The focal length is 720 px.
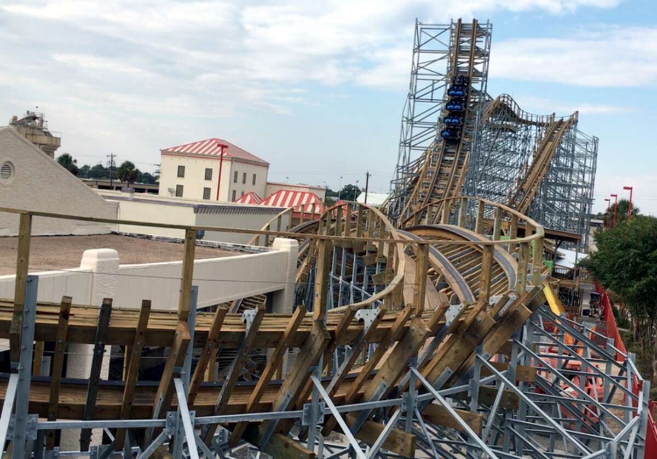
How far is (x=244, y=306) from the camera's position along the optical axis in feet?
51.9

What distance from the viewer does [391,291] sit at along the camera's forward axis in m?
8.38

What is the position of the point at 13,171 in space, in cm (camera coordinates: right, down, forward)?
(-611, -112, 1398)

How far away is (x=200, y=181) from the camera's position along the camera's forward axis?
5009cm

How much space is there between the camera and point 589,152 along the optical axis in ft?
134

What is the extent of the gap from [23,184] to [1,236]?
1299 mm

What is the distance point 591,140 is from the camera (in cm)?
4069

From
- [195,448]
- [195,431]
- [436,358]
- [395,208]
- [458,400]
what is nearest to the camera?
[195,448]

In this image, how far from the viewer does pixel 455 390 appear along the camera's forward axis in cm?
753

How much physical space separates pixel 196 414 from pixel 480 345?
10.1ft

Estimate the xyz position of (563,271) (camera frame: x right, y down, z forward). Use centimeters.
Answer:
(1185, 210, 3641)

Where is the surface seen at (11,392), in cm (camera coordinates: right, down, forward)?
(-211, 109, 480)

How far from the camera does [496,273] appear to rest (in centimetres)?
1170

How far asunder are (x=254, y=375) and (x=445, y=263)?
18.3 feet

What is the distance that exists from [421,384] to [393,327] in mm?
1179

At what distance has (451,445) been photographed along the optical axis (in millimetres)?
8570

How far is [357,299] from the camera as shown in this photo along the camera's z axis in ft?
54.2

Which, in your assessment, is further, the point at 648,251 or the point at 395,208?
the point at 395,208

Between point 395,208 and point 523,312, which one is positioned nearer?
point 523,312

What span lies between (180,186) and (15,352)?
1842 inches

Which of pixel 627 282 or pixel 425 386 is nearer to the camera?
pixel 425 386

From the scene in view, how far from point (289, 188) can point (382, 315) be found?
51.8m

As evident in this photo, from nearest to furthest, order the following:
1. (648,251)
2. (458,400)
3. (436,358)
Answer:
1. (436,358)
2. (458,400)
3. (648,251)
